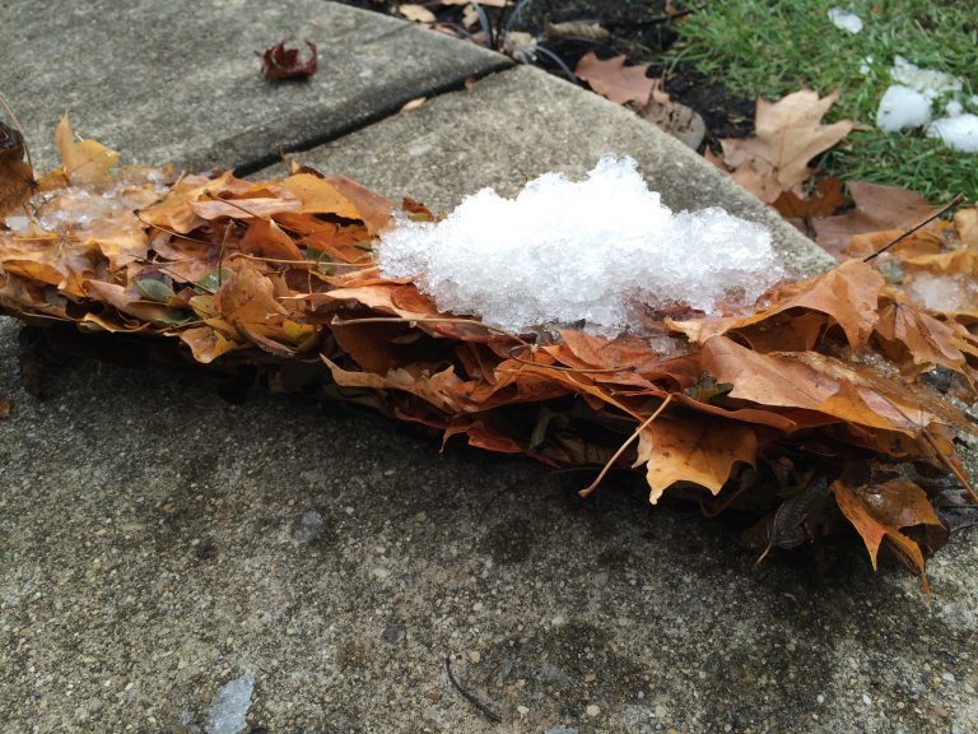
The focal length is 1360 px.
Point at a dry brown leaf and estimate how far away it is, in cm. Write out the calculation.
Location: (811, 296)
Opposite edges: (669, 326), (880, 291)
Size in pixels = √((880 − 669)² + (326 − 291)²) = 214 px
True size ≈ 12.7 cm
Distance = focal length × true size / size in pixels = 1360 × 12.7 / 214 = 80.7 cm
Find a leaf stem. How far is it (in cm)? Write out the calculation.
Location: (625, 446)
Opposite edges: (581, 496), (671, 394)
Size in pixels = √((671 − 581)² + (496 − 394)²) = 136 px
True size ≈ 7.3 cm
Distance = focal length × true size / size in pixels = 1360 × 7.3 / 136 = 73.0 cm
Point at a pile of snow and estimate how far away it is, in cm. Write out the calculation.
Location: (581, 252)
Opposite edges: (378, 256), (772, 252)
Size in pixels = √((772 − 378)² + (256 − 252)²) = 394 px
True size ≈ 25.0 cm
Distance = focal length × true size / size in pixels = 1360 × 25.0 / 394 = 86.3 cm
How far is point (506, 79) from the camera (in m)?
1.281
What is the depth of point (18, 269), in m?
0.907
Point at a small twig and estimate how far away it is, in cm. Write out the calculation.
Location: (429, 321)
Opposite edges: (333, 319), (531, 344)
Size in pixels = √((531 − 333)² + (344 − 319)²) = 200 px
True size ≈ 12.1 cm
Distance = focal length × true size / size in pixels = 1360 × 12.1 / 200 = 82.3 cm
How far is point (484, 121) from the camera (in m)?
1.220
